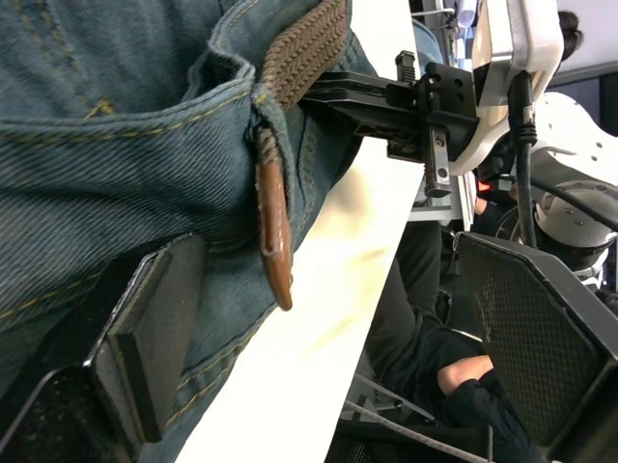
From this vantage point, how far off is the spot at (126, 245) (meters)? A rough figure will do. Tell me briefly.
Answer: The spot at (126, 245) appears at a camera distance of 0.09 meters.
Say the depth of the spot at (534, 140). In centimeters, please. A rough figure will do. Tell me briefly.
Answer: The camera is separated from the spot at (534, 140) by 16 centimeters.
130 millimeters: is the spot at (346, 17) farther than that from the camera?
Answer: Yes.
